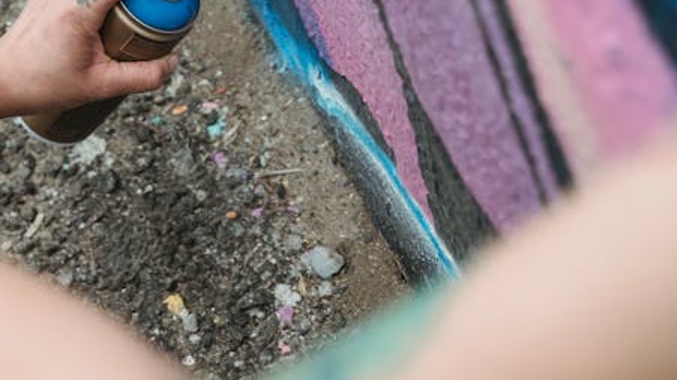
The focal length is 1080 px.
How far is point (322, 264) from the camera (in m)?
2.125
